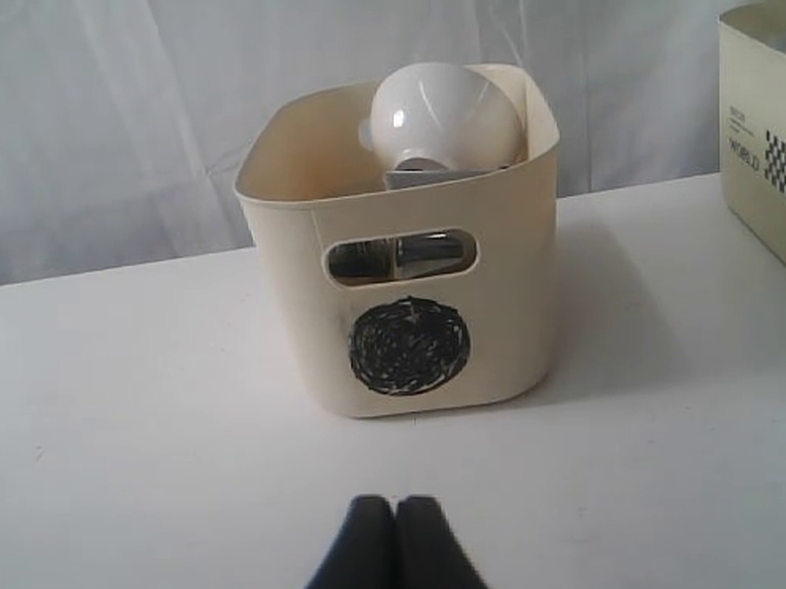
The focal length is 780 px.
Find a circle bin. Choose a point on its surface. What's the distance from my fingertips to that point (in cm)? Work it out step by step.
Where the fingertips would meet: pixel (394, 552), depth ≈ 12.0 cm
Circle bin: pixel (457, 336), depth ≈ 41.9 cm
Ahead = object depth - fingertip depth = 41.9 - 12.0 = 29.9 cm
Right of the fingertips ≈ 3.8 cm
Down from the fingertips ≈ -3.6 cm
Straight-line distance = sqrt(ahead^2 + right^2 + down^2) = sqrt(29.9^2 + 3.8^2 + (-3.6)^2) = 30.4 cm
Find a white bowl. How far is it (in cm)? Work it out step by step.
Pixel: (440, 114)
Opposite edges: (370, 117), (517, 117)
Span in pixels = 517 - 370 = 147 px
Physical span ≈ 10.2 cm
Distance from the camera = focal length * physical span / span in pixels = 780 * 10.2 / 147 = 54.1 cm
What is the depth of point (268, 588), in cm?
36.0
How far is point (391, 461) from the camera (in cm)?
42.5
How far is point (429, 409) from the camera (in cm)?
45.1
